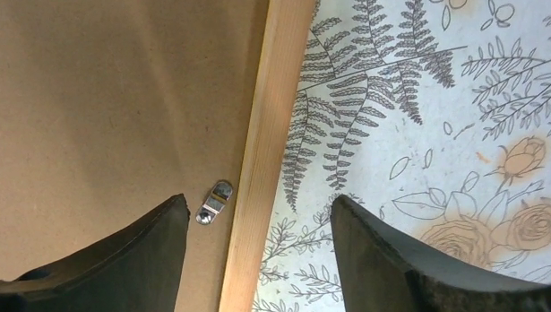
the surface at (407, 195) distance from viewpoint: 18.0 cm
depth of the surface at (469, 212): 18.5 cm
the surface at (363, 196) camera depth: 17.9 cm
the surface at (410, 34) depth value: 15.3 cm
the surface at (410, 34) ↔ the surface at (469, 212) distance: 8.9 cm
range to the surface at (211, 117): 15.8 cm
